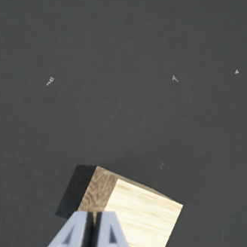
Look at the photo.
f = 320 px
jaw tips to the block forward along the gripper's pointing direction = 0.06 metres
sideways alignment to the block = Right 0.01 metres
